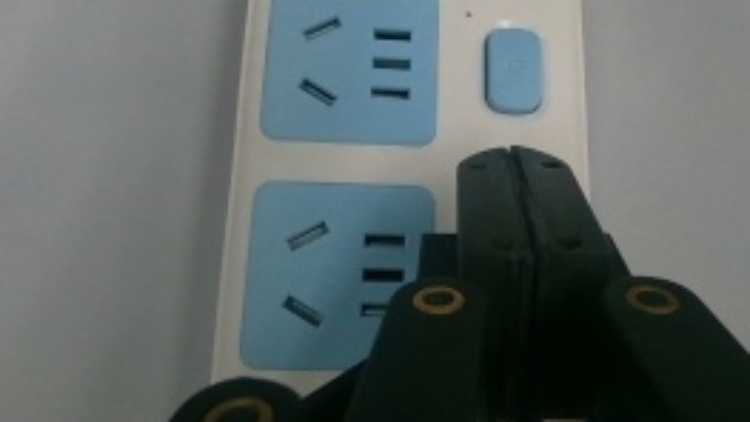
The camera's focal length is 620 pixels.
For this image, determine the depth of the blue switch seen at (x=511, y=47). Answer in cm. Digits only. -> 12.9
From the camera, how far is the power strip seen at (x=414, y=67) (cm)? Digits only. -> 12.6
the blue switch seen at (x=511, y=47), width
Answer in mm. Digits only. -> 11
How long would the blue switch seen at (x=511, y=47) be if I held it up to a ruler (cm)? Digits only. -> 1.8
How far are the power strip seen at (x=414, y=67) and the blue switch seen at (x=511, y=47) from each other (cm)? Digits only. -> 2.1
